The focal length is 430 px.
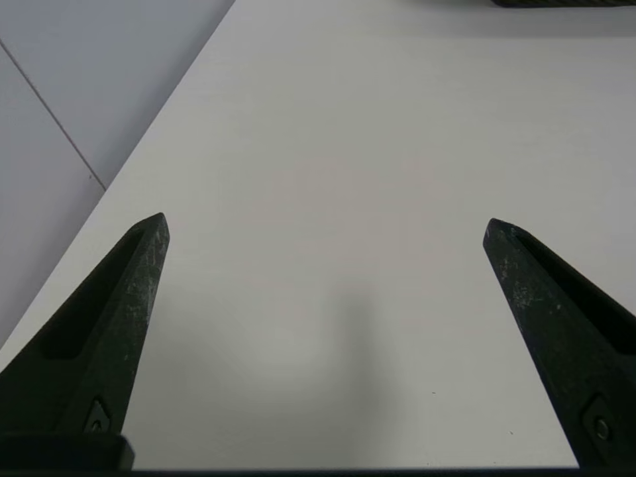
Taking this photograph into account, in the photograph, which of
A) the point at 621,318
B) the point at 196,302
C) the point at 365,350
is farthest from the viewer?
the point at 196,302

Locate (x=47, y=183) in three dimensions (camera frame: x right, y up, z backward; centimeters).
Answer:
(-17.0, 3.5, -25.8)

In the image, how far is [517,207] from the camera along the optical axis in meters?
0.248

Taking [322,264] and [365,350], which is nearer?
[365,350]

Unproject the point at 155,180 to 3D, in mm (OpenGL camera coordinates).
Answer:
(-115, 41, -294)

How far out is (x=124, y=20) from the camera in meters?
0.307

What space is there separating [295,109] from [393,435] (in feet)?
0.775

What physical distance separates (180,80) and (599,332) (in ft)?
1.275

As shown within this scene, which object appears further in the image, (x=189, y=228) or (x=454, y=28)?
(x=454, y=28)

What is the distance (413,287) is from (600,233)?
10.4cm

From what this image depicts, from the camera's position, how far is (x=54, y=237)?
0.266 meters

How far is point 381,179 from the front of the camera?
0.893 ft

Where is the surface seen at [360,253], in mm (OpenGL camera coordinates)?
(23, -8, -240)

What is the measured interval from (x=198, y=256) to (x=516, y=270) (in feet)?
0.610

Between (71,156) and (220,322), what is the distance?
0.523 feet

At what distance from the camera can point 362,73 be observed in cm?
34.4

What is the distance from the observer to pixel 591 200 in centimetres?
24.6

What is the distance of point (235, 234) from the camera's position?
0.845 feet

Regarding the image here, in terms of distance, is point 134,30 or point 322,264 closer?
point 322,264

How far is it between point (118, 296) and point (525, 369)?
0.178 metres

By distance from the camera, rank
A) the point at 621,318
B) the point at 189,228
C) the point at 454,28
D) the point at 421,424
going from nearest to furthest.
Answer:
the point at 621,318
the point at 421,424
the point at 189,228
the point at 454,28

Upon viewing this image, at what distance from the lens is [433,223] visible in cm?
24.7

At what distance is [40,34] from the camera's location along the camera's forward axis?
241 millimetres
